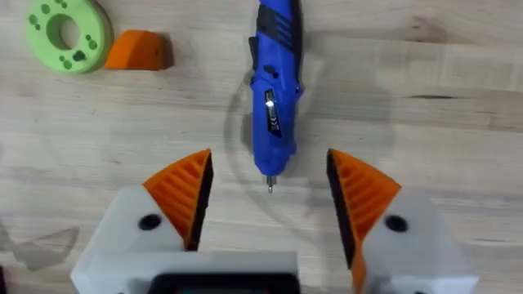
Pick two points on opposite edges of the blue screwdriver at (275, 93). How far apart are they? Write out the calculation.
Real size ≈ 5.1 cm
Endpoints: (252, 94), (300, 93)
Size in pixels = √((300 − 252)² + (94 − 93)²) = 48 px
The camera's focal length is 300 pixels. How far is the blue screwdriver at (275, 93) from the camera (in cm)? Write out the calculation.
Depth = focal length × real size / size in pixels = 300 × 5.1 / 48 = 31.9 cm
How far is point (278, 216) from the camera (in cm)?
38.3
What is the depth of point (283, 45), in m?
0.30
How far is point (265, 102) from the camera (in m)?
0.31
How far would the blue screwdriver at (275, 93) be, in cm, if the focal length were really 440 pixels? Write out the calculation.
Depth = focal length × real size / size in pixels = 440 × 5.1 / 48 = 46.8 cm
